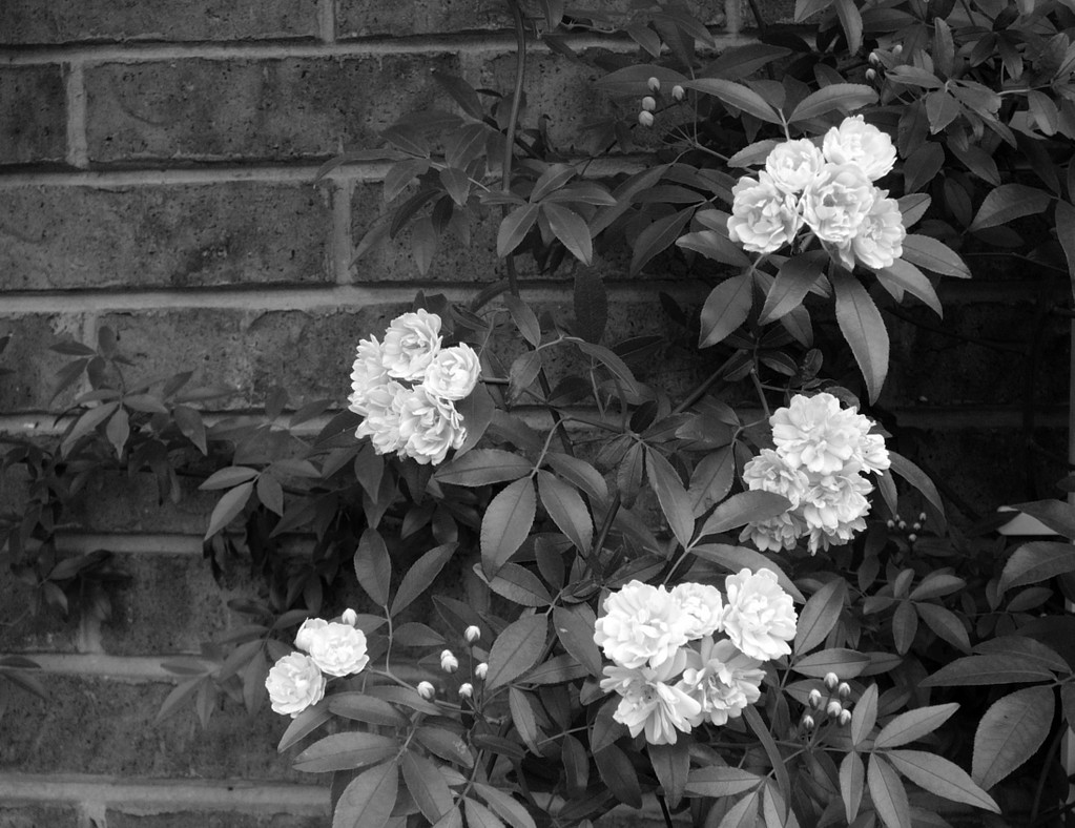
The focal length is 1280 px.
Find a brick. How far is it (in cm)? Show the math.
Location: (250, 106)
Opposite edges: (89, 120), (434, 90)
Size in the image = √((434 - 89)² + (120 - 90)²) = 346 px
Physical size ≈ 18.6 cm
Distance from the camera = focal length × physical size / size in the image = 1280 × 18.6 / 346 = 68.8 cm
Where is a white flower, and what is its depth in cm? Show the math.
Location: (642, 626)
Opposite edges: (594, 635), (690, 617)
Size in the image = √((690 - 594)² + (635 - 617)²) = 98 px
Physical size ≈ 3.4 cm
Distance from the camera = focal length × physical size / size in the image = 1280 × 3.4 / 98 = 44.4 cm
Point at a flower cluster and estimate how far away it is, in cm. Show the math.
Location: (690, 650)
Opposite edges: (604, 689), (791, 605)
Size in the image = √((791 - 604)² + (689 - 605)²) = 205 px
Physical size ≈ 7.2 cm
Distance from the camera = focal length × physical size / size in the image = 1280 × 7.2 / 205 = 45.0 cm
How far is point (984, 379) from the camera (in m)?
0.67
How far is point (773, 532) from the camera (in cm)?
51.0
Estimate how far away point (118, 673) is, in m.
0.70
